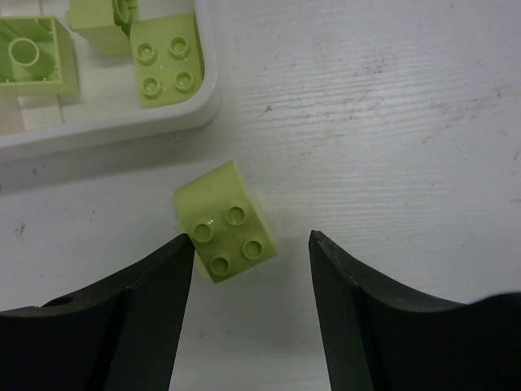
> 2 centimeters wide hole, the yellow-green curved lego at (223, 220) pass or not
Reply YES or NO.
NO
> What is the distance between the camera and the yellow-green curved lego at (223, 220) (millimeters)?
Its depth is about 137 millimeters.
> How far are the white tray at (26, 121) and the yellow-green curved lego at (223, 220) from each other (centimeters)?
Straight line: 12.6 centimeters.
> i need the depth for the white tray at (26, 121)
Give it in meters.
0.171 meters, roughly.
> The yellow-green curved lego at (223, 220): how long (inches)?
It's about 1.8 inches long.
